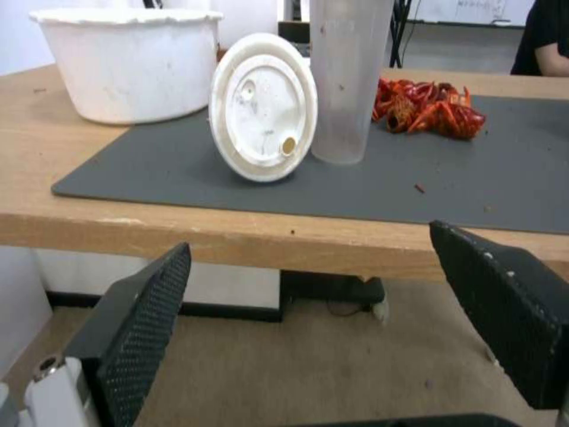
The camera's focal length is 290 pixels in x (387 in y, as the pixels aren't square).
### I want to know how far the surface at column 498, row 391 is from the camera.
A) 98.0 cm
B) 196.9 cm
A

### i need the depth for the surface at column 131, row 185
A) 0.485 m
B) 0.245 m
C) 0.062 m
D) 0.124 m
B

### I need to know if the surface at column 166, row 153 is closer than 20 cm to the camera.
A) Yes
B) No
B

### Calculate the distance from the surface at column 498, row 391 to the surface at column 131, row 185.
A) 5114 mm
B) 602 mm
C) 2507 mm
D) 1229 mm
D

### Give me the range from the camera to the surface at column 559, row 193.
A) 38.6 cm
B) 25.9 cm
B

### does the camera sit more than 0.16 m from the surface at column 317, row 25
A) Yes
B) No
A

